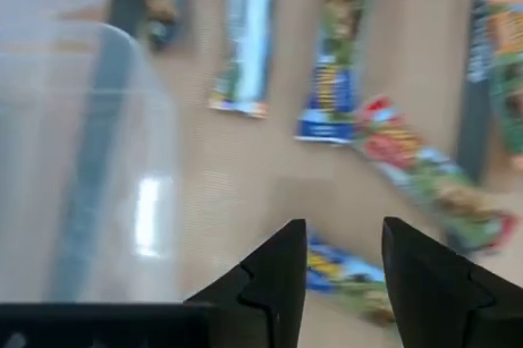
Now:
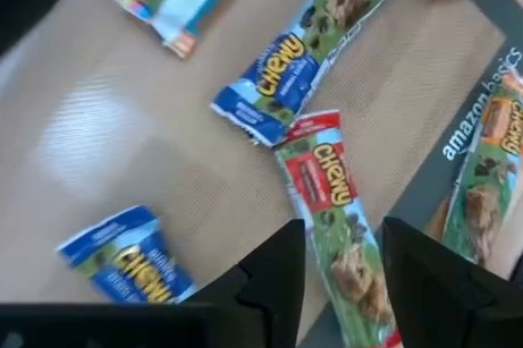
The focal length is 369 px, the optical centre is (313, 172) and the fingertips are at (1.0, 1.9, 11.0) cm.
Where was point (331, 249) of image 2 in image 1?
[424, 189]
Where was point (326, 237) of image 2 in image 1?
[417, 182]
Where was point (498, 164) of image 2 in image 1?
[521, 63]
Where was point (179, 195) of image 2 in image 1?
[309, 204]
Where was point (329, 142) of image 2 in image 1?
[385, 118]
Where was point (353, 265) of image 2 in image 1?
[445, 192]
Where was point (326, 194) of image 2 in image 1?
[402, 154]
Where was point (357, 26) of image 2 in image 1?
[362, 28]
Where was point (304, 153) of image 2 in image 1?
[372, 135]
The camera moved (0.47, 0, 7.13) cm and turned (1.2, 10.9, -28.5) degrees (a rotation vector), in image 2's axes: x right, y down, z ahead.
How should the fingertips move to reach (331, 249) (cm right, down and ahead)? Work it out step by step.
Match in image 1: (424, 189)
Lens distortion: small
Without the rotation = (424, 189) rotated by (-1.2, -10.9, 28.5) degrees = (331, 228)
Disparity in y = 228 - 249 = -21 px
Pixels from centre = 228 - 172 = 56 px
Depth = (focal length * move down - pixels from centre * move ahead) / disparity = (369 * 0 - 56 * 7.13) / (-21) = (0 - 399.28) / (-21) = -399.28 / (-21) = 19.0 cm
Right of the camera = (x - centre x) * depth / focal length = (331 - 313) * 19.0 / 369 = 0.9 cm
Down from the camera = (y - centre y) * depth / focal length = (249 - 172) * 19.0 / 369 = 4.0 cm
From the fingertips = (right, down, depth) - fingertips = (0.9, 4.0, 19.0) - (1.0, 1.9, 11.0) = (-0.1, 2.1, 8.0) cm
Between the fingers? no
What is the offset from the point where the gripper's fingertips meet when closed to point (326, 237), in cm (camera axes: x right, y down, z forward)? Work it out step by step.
Match in image 1: (417, 182)
Lens distortion: small
Without the rotation = (417, 182) rotated by (-1.2, -10.9, 28.5) degrees = (329, 219)
Disparity in y = 219 - 237 = -18 px
Pixels from centre = 219 - 172 = 47 px
Depth = (focal length * move down - pixels from centre * move ahead) / disparity = (369 * 0 - 47 * 7.13) / (-18) = (0 - 335.11) / (-18) = -335.11 / (-18) = 18.6 cm
Right of the camera = (x - centre x) * depth / focal length = (326 - 313) * 18.6 / 369 = 0.7 cm
Down from the camera = (y - centre y) * depth / focal length = (237 - 172) * 18.6 / 369 = 3.3 cm
From the fingertips = (right, down, depth) - fingertips = (0.7, 3.3, 18.6) - (1.0, 1.9, 11.0) = (-0.3, 1.4, 7.6) cm
Between the fingers? no
